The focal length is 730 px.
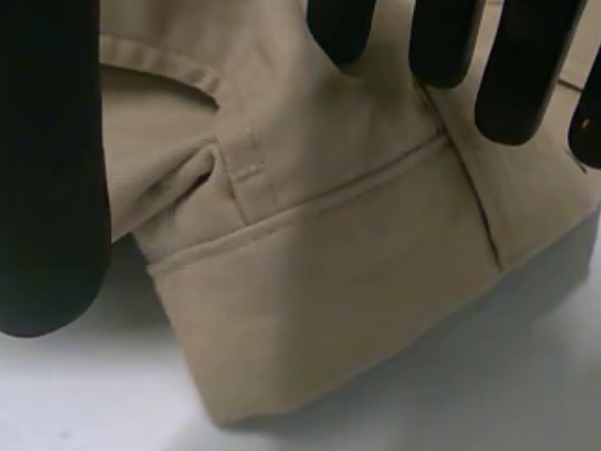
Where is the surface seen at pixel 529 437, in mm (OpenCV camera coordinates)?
(90, 83, 282)

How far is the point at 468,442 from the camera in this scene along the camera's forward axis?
0.927 feet

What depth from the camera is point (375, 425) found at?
0.955ft

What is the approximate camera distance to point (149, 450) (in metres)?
0.292

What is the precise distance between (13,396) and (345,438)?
0.146 m

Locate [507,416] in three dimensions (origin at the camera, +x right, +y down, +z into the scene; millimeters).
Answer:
(84, 77, 290)

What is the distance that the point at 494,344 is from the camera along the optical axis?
319mm

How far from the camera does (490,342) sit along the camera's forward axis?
1.049 feet

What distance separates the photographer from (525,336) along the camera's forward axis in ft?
1.054

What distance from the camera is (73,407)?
313 millimetres

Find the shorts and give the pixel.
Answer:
(314, 296)

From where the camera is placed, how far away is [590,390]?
0.296 meters
